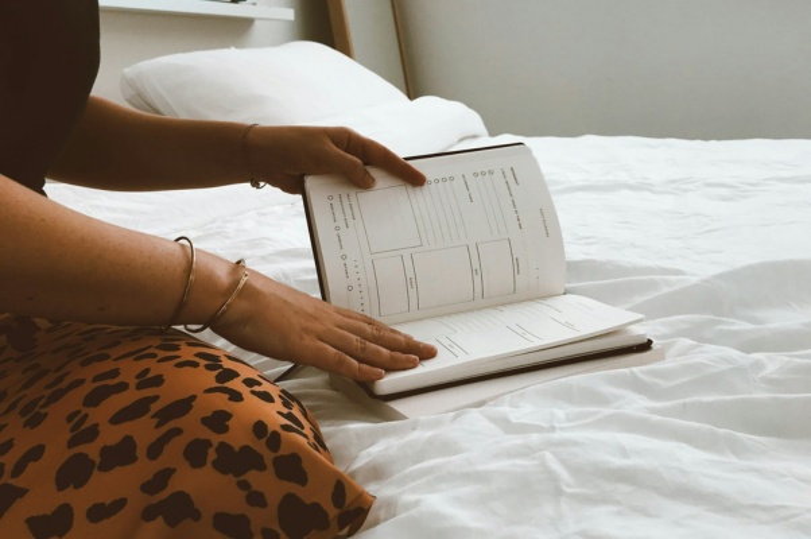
**Can you estimate how far the gold bangle at pixel (187, 286) is from the open notebook at pixel (456, 263)? Give it in inches. Reply in plain English.**
Somewhere around 8.2 inches.

**which one is more distant the white pillow at pixel (256, 85) or the notebook page at pixel (505, 334)
Reply in plain English.**
It would be the white pillow.

**Estimate the distance between the camera and the gold bangle at pixel (187, 286). Give it in inches. Reply in plain English.**
It's 23.2 inches away.

**What's the distance from my viewpoint to the open notebook at pixel (456, 263)? Give it in inches. Reply in plain English.**
About 27.7 inches from the camera.

**How distant is the notebook page at pixel (505, 334) from the white pillow at pixel (256, 85)? Give it in inches. Reply in plain English.**
34.2 inches or so.

**depth of point (808, 113) relative to point (92, 293), how much more
Give it in inches. Reply in plain English.**
by 50.4 inches

